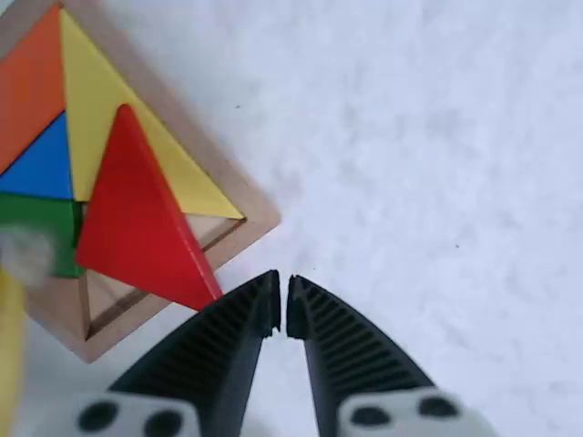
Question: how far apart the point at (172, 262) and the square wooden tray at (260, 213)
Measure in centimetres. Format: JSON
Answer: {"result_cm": 4.3}

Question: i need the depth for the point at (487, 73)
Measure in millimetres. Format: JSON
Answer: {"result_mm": 144}

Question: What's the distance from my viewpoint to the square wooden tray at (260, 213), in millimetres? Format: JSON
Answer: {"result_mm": 162}

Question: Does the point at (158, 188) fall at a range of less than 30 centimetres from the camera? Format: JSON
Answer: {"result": true}

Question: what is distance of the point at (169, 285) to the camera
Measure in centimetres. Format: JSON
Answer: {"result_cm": 17.4}

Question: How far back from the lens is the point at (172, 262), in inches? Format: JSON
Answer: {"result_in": 6.7}

